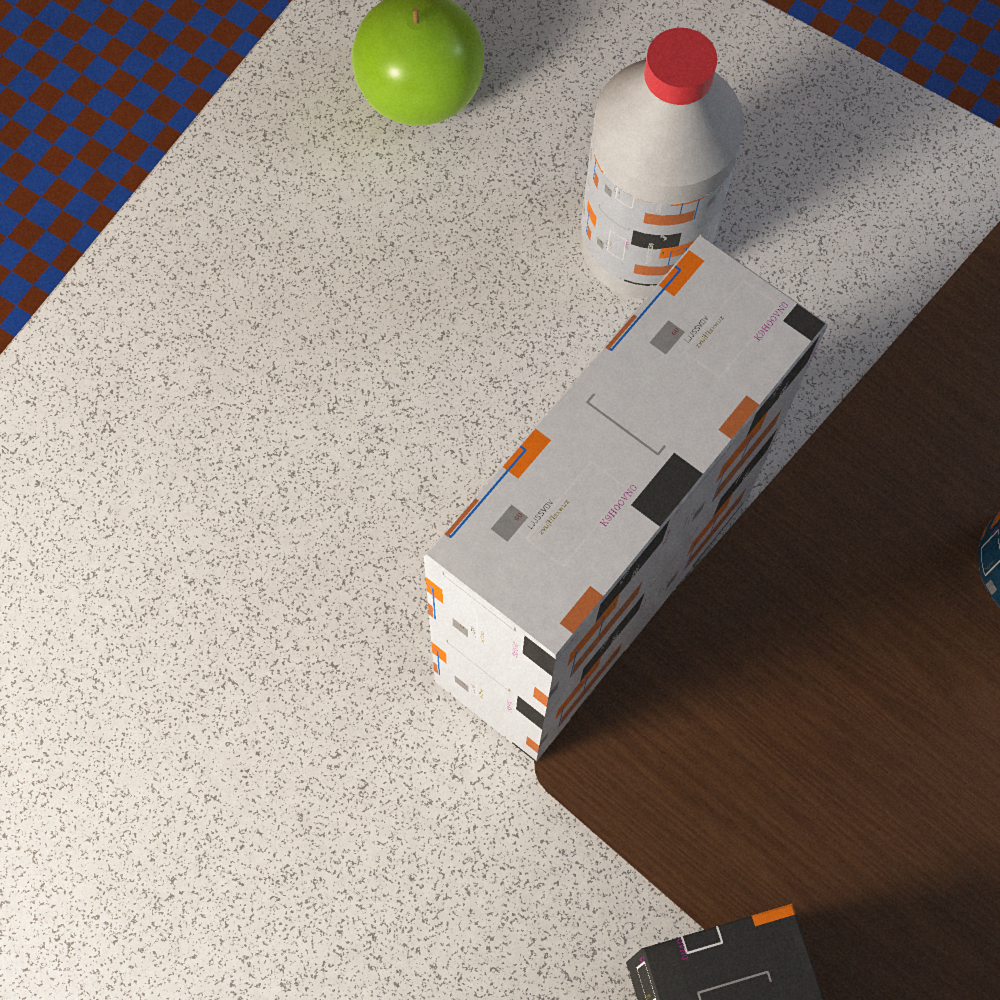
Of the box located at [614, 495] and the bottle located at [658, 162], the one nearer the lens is the box.
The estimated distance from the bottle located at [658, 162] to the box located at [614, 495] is 201 millimeters.
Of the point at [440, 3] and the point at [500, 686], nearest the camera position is the point at [500, 686].
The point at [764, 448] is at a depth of 735 millimeters.
